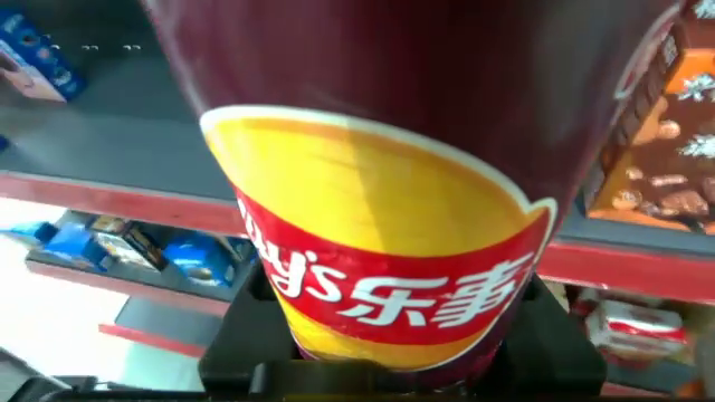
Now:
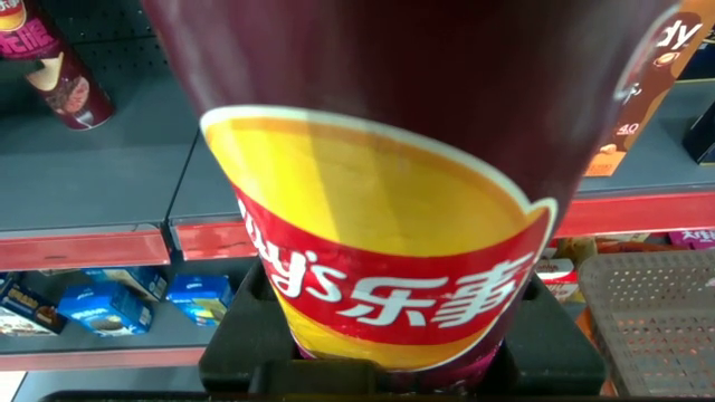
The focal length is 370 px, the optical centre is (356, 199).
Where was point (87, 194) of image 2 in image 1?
[206, 165]
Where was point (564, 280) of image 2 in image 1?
[666, 336]
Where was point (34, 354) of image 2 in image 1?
[139, 284]
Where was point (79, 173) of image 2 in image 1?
[202, 144]
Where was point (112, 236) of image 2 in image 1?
[222, 207]
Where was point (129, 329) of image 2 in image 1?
[215, 282]
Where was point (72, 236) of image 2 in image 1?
[190, 200]
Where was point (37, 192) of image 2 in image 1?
[167, 156]
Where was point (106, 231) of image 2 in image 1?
[218, 202]
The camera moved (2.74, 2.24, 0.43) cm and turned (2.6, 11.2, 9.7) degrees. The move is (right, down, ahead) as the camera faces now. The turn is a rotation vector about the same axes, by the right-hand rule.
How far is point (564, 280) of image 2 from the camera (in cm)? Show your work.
Same point in image 1: (666, 336)
Lens distortion: small
With the camera's turn undone = (666, 336) rotated by (-2.6, -11.2, -9.7) degrees = (579, 293)
Parallax in x = 579 - 564 = 15 px
Pixels from centre = 579 - 356 = 223 px
Depth = (focal length * move right - pixels from centre * move ahead) / parallax = (370 * 2.74 - 223 * 0.43) / 15 = (1013.8 - 95.89) / 15 = 917.91 / 15 = 61.2 cm
